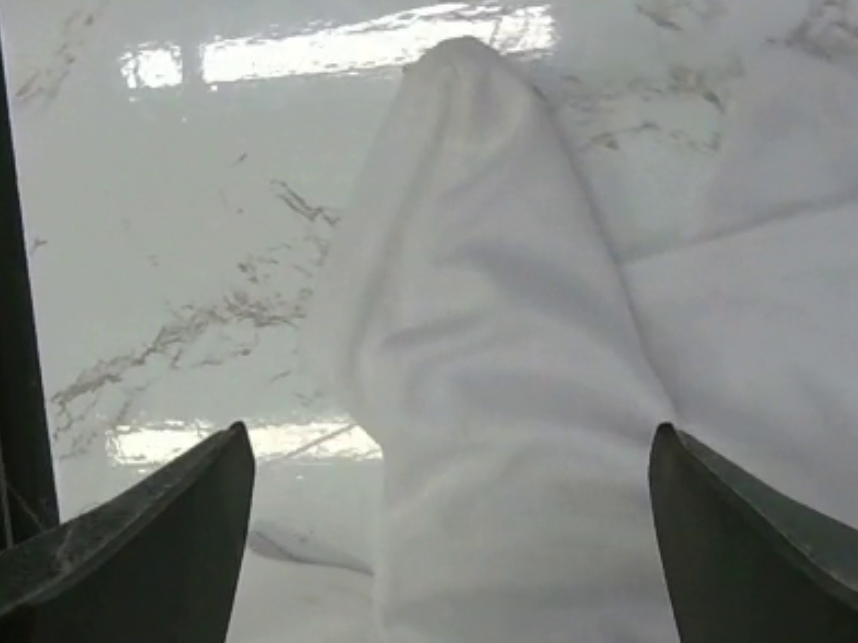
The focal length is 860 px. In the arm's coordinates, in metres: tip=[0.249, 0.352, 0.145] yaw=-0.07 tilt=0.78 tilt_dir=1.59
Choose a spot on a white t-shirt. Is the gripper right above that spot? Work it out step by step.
White t-shirt: pixel (507, 538)
Where the gripper would land: (486, 366)
Offset right in the picture: about 0.008 m
Offset up in the picture: about -0.059 m
Picture right, in the arm's axes = (cos(yaw), sin(yaw)) = (cos(-0.07), sin(-0.07)) = (0.998, -0.070)
Picture up, in the arm's axes = (-sin(yaw), cos(yaw)) = (0.070, 0.998)
Move = offset right * picture right + offset up * picture up = 0.008 * (0.998, -0.070) + (-0.059) * (0.070, 0.998) = (0.004, -0.059) m
Target = tip + move = (0.249, 0.352) + (0.004, -0.059) = (0.253, 0.293) m
Distance to move = sqrt(0.004^2 + (-0.059)^2) = 0.059 m
Lined up (within 0.02 m)? 0.059 >= 0.02, so no
